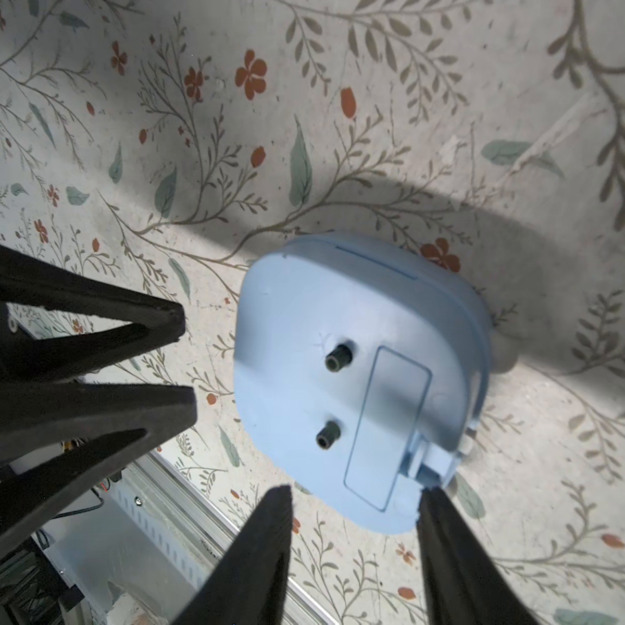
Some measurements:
Would the rectangular battery cover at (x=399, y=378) remain out ahead of the end effector after it moves 3cm forward?
1. Yes
2. No

2

Left/right offset of the rectangular battery cover with respect to the end effector? (Unit: cm) Round it.

1cm right

